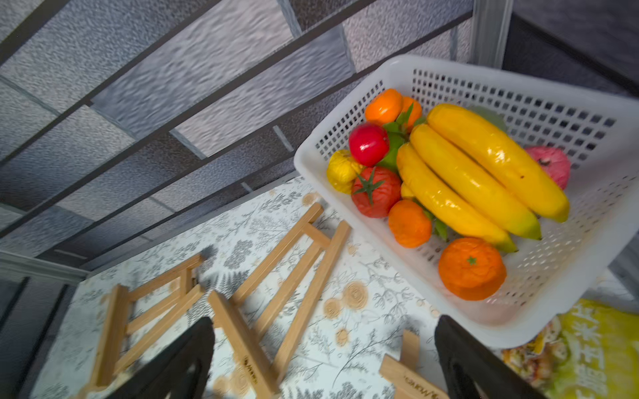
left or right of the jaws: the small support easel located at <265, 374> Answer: left
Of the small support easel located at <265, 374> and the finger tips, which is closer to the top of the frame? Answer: the finger tips
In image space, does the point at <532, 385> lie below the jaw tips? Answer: yes
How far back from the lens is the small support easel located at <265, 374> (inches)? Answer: 11.6 in
